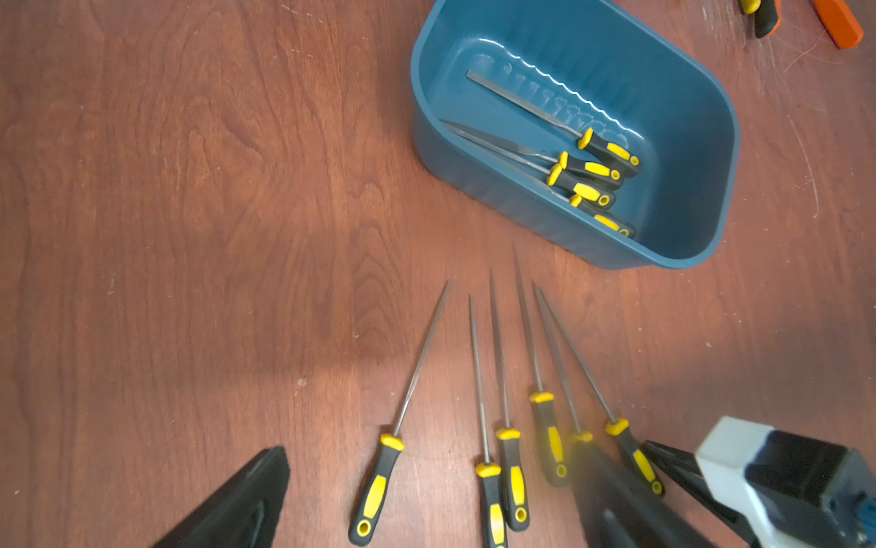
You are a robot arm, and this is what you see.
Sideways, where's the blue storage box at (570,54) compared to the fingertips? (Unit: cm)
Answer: 12 centimetres right
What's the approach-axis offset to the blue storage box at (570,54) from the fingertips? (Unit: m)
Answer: 0.26 metres
